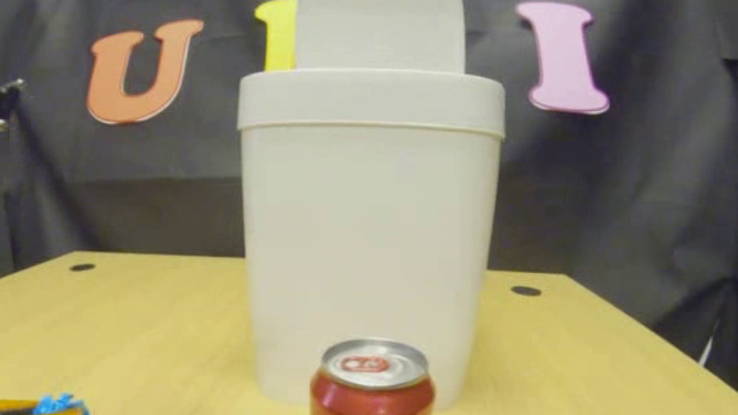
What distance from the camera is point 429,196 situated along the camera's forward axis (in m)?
0.304

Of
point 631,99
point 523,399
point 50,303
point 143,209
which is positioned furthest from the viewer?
point 143,209

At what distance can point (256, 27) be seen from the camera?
2.859 feet

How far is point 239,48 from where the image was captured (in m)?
0.873

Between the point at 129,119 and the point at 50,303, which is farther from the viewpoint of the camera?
the point at 129,119

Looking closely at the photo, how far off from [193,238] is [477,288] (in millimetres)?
724

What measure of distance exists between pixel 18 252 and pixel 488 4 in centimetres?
135.5

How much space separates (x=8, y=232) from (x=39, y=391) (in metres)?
0.902

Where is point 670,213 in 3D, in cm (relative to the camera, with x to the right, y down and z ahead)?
(63.7, -2.7, 75.0)

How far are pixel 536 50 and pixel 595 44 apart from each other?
139mm

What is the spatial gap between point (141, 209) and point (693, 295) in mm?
1253

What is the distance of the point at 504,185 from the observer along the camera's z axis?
0.821 meters

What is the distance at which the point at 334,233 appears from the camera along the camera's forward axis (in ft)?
1.018

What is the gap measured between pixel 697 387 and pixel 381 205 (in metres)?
0.429

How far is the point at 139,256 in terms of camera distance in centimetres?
83.9

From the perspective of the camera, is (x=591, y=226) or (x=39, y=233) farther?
(x=39, y=233)

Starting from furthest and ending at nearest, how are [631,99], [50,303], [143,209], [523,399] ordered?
[143,209], [631,99], [50,303], [523,399]

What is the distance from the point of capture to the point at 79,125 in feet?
2.915

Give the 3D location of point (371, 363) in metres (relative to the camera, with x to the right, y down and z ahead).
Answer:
(0.002, 0.089, 0.204)

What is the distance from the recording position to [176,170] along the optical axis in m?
0.873

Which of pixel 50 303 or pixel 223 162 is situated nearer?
pixel 50 303

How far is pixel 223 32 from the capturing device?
2.878 feet

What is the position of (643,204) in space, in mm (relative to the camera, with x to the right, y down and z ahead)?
(572, -41, 770)
